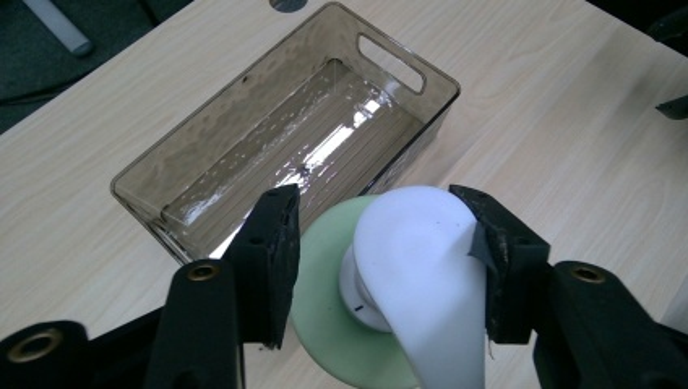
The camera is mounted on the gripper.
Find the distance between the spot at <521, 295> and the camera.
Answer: 7.5 centimeters
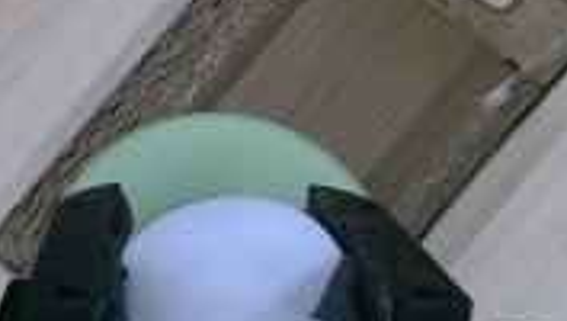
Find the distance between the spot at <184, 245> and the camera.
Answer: 10.2 centimeters
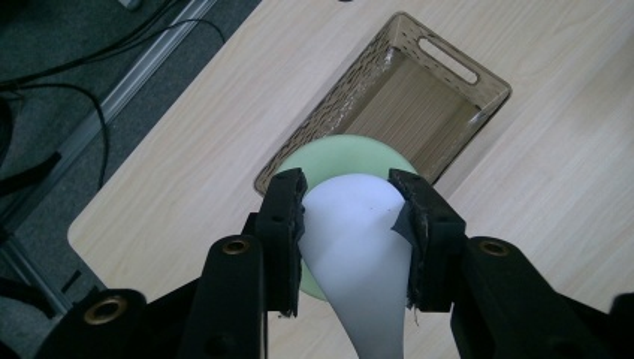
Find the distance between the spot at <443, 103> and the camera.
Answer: 41.8 centimeters
